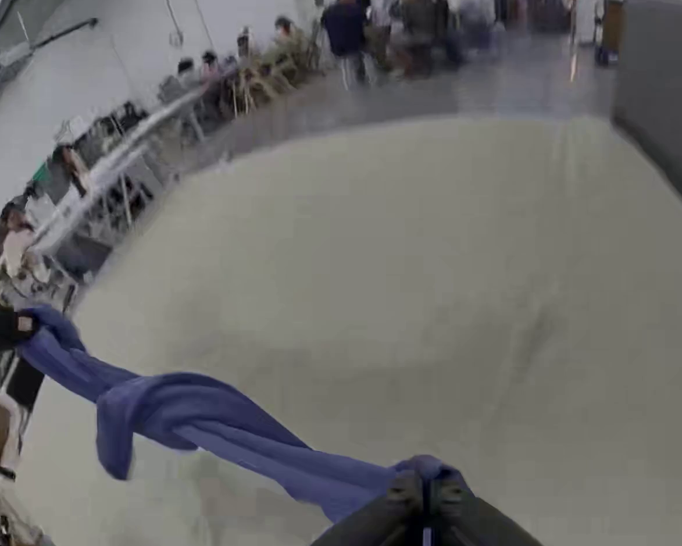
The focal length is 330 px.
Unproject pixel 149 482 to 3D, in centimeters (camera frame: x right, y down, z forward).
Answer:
(-37.5, 34.6, 46.5)

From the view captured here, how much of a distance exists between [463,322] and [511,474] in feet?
0.823

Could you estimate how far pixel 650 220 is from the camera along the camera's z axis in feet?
1.751

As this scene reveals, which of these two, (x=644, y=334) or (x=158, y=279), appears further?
(x=158, y=279)

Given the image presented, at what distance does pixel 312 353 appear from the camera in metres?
0.548

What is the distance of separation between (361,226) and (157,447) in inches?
24.83

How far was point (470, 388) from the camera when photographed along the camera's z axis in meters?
0.417

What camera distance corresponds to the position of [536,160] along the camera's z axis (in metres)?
0.811

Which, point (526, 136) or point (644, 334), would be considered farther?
point (526, 136)

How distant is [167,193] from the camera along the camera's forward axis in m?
1.495

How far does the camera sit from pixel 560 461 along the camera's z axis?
0.301m

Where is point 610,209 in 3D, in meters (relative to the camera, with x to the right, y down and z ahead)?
(0.612, -0.181, 0.592)

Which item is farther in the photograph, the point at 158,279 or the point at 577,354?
the point at 158,279

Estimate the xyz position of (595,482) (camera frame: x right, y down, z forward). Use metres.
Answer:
(0.306, 0.256, 0.262)

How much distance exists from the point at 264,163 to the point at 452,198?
2.714ft

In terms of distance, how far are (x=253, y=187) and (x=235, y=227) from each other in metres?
0.245

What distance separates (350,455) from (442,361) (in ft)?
0.634

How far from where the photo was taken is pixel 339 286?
2.110 feet

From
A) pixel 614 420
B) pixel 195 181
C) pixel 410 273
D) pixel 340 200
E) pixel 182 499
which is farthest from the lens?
pixel 195 181

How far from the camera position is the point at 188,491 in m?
0.434

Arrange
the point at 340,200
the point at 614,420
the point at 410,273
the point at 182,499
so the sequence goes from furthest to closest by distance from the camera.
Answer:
the point at 340,200, the point at 410,273, the point at 182,499, the point at 614,420

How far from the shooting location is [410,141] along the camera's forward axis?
3.514 ft

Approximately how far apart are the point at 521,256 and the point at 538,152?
0.507m
